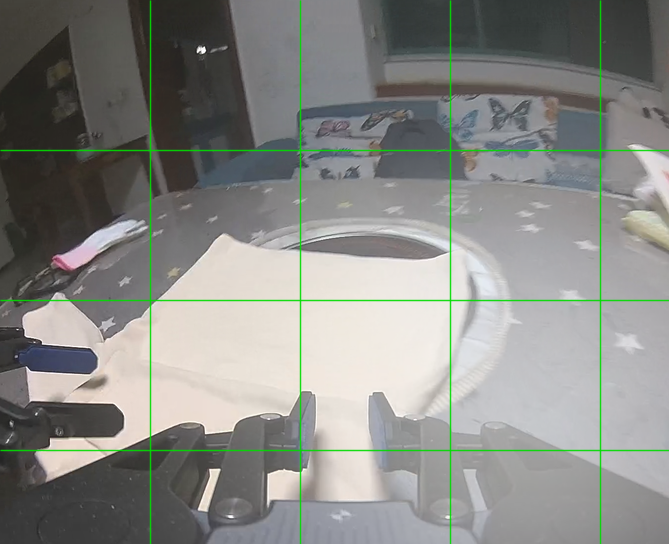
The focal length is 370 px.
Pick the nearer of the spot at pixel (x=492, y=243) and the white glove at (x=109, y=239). the spot at pixel (x=492, y=243)
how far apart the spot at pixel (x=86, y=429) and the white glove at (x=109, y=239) 48.1 cm
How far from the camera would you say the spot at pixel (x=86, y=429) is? 13.9 cm
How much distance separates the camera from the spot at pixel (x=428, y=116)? 162.5 cm
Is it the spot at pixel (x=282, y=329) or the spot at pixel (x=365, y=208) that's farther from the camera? the spot at pixel (x=365, y=208)
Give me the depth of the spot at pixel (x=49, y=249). 277.2 cm
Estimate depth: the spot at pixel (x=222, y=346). 26.9 cm
